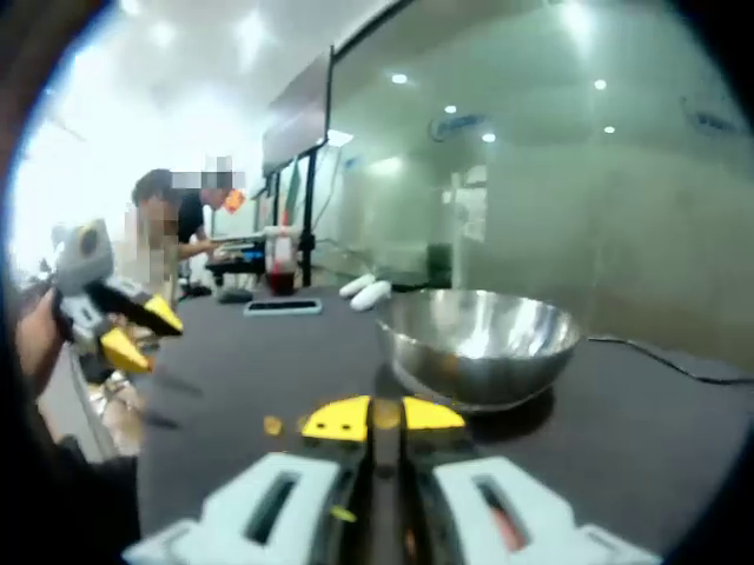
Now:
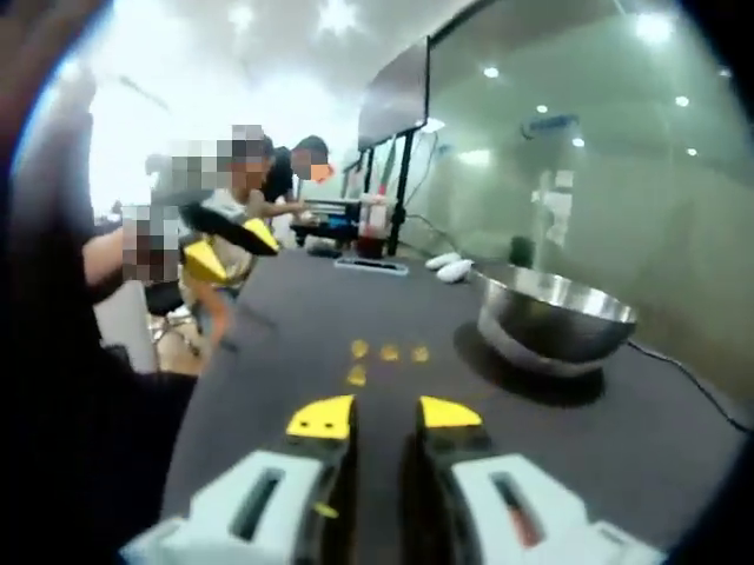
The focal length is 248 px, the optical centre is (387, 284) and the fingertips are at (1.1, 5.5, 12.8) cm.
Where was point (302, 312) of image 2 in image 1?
[223, 373]
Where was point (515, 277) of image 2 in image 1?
[430, 304]
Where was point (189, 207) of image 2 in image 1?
[93, 287]
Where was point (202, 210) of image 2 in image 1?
[105, 289]
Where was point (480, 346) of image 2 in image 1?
[401, 391]
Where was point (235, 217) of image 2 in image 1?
[136, 296]
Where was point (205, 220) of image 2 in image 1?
[109, 301]
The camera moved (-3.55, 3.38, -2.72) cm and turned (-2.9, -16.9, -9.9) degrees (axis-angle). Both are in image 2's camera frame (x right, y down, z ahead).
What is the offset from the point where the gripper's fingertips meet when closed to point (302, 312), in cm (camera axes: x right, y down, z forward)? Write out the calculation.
Match in image 1: (223, 373)
Lens distortion: too large to triangulate
Depth ≈ 29.6 cm
Right of the camera ≈ -10.7 cm
Down from the camera ≈ 3.6 cm
Offset = (right, down, depth) - fingertips = (-10.7, 3.6, 29.6) - (1.1, 5.5, 12.8) = (-11.8, -1.9, 16.8) cm
If I closed now, would that point be between the fingertips? no
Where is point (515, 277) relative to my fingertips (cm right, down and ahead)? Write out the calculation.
Match in image 1: (430, 304)
Lens distortion: small
Without the rotation = (430, 304) rotated by (2.9, 16.9, 9.9) degrees = (508, 307)
Shift in y = 307 - 277 = 30 px
Pixels from centre = 307 - 284 = 23 px
Depth = (focal length * move down - pixels from centre * move ahead) / shift = (248 * 3.38 - 23 * (-2.72)) / 30 = (838.24 - (-62.56)) / 30 = 900.8 / 30 = 30.0 cm
Right of the camera ≈ 17.1 cm
Down from the camera ≈ -0.9 cm
Offset = (right, down, depth) - fingertips = (17.1, -0.9, 30.0) - (1.1, 5.5, 12.8) = (16.0, -6.4, 17.2) cm
If I closed now, would that point be between the fingertips? no
